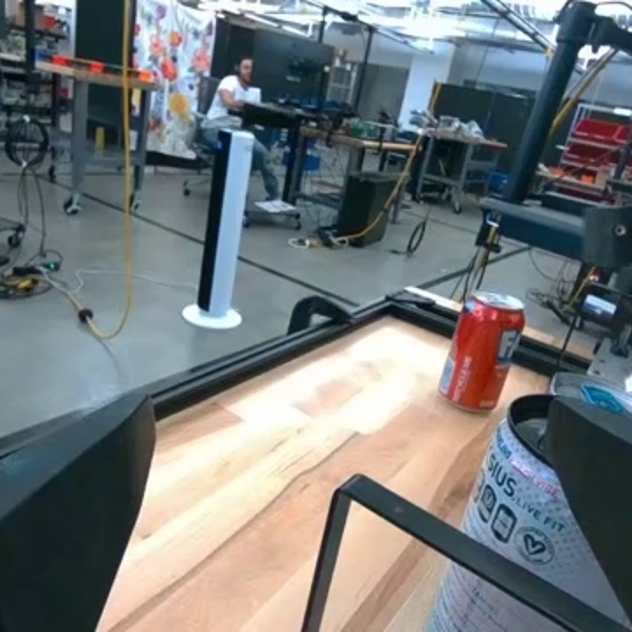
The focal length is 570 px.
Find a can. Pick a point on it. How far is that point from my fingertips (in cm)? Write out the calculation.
Where the fingertips would meet: at (354, 420), depth ≈ 11.0 cm
Can: at (490, 323), depth ≈ 58.4 cm
Forward = object depth - fingertip depth = 58.4 - 11.0 = 47.4 cm
Right of the fingertips ≈ 18.4 cm
Down from the fingertips ≈ -1.6 cm
Straight-line distance = sqrt(forward^2 + right^2 + down^2) = sqrt(47.4^2 + 18.4^2 + (-1.6)^2) = 50.9 cm
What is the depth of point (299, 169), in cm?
436.2
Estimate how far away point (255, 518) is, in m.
0.406
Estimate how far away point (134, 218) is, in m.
3.879
